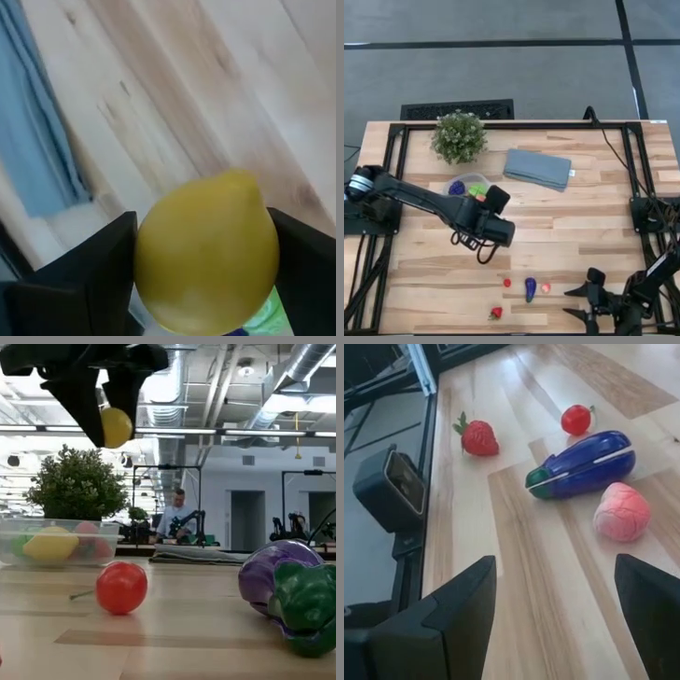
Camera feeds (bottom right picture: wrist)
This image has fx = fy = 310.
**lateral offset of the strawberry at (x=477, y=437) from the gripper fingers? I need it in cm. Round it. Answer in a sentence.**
The lateral shift required before the jaws line up with the strawberry at (x=477, y=437) is 6 centimetres to the left.

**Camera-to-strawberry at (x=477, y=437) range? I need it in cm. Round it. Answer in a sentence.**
From the lens, the strawberry at (x=477, y=437) is about 27 centimetres away.

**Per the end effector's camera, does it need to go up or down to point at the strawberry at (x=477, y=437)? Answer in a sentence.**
To line up on the strawberry at (x=477, y=437), the camera view shows the gripper should go up.

